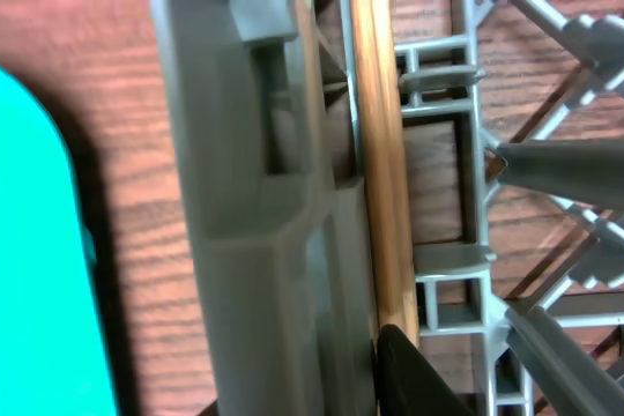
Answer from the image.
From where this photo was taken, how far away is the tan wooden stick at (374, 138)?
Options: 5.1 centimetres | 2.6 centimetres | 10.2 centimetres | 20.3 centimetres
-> 10.2 centimetres
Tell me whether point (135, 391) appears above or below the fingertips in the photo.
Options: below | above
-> below
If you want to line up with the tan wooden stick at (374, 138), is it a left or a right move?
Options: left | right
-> right
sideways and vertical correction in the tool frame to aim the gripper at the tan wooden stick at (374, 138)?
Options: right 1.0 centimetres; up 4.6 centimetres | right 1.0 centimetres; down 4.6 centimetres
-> right 1.0 centimetres; up 4.6 centimetres
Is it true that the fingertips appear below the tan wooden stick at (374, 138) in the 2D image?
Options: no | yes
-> yes
